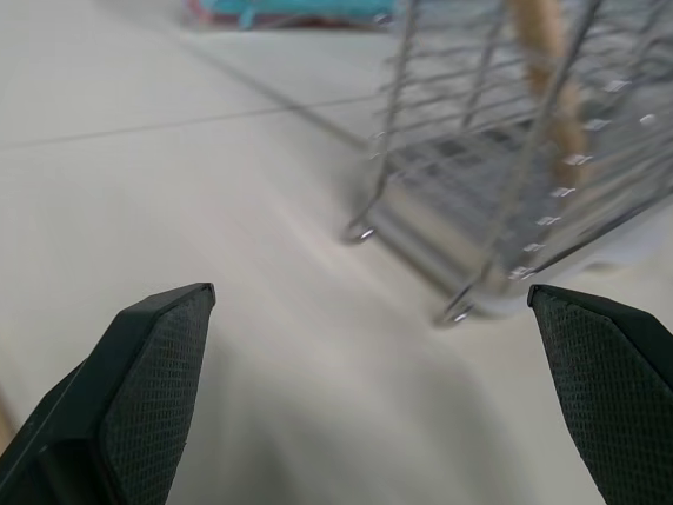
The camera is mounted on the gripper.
lens-to-surface at x=668, y=401 distance - 6 centimetres.
estimated depth of the surface at x=575, y=332 - 9 centimetres.
direct distance the surface at x=667, y=407–the surface at x=599, y=250 - 17 centimetres.
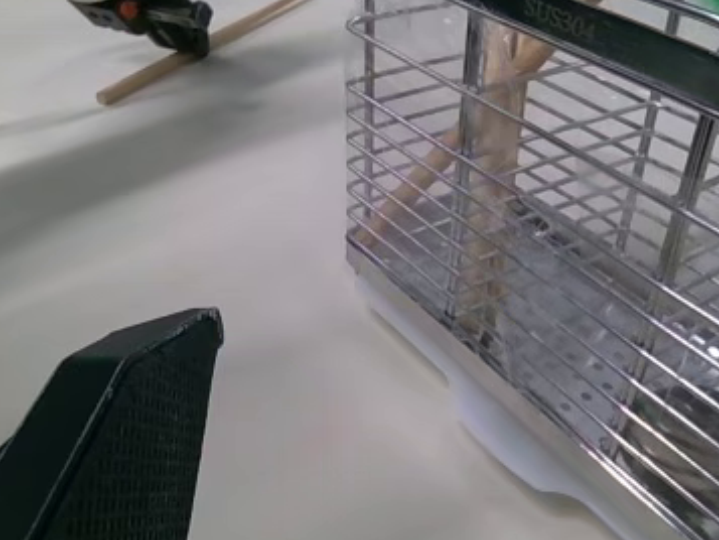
lens-to-surface at x=407, y=198 distance - 27 centimetres.
estimated depth of the surface at x=631, y=410 - 21 centimetres.
direct distance the surface at x=353, y=192–the surface at x=375, y=468 - 10 centimetres.
